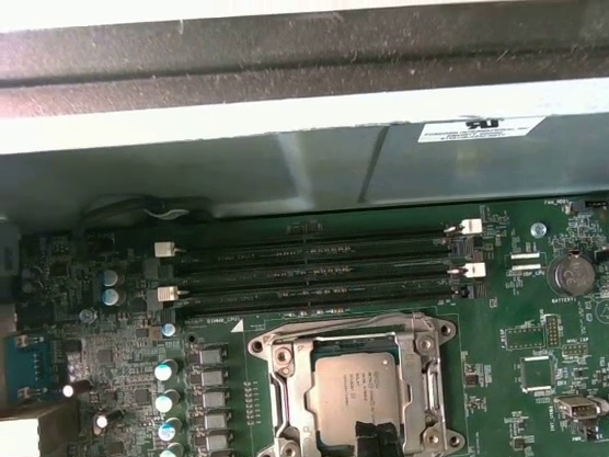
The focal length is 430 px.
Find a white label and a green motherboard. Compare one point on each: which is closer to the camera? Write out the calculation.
White label: at (471, 132), depth: about 11.4 cm
Green motherboard: at (512, 284), depth: about 22.0 cm
Comparison: 11.4 < 22.0
Closer to the camera: white label
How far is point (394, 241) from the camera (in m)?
0.215
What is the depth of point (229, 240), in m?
0.215
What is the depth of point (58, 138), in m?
0.067
